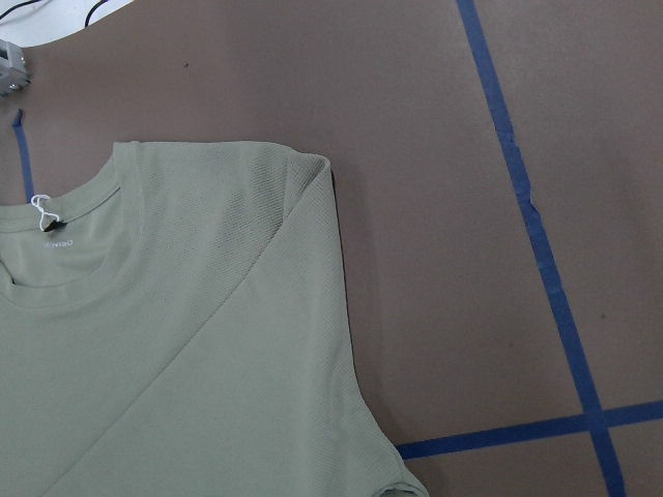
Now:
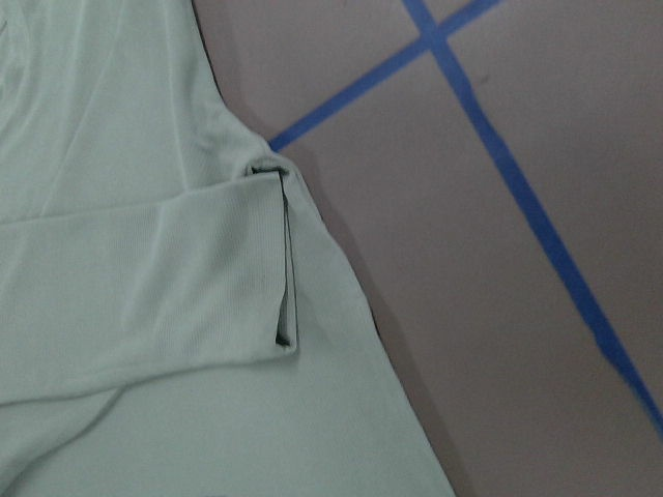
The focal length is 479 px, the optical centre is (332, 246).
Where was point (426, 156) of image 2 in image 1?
out of view
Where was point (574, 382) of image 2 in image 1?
out of view
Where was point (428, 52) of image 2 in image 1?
[587, 432]
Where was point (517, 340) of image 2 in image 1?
out of view
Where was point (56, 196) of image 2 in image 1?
[148, 400]
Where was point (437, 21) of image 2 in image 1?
[604, 408]
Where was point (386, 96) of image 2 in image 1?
[536, 457]
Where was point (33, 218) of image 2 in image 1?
[117, 411]
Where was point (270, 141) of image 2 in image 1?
[402, 447]
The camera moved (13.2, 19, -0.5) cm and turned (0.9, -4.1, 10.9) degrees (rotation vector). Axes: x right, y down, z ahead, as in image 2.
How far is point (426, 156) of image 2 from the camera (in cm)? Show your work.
Match in image 1: out of view, so can't triangulate
Depth ≈ 26.7 cm
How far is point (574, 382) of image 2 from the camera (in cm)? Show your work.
Match in image 1: out of view, so can't triangulate
Depth ≈ 23.6 cm
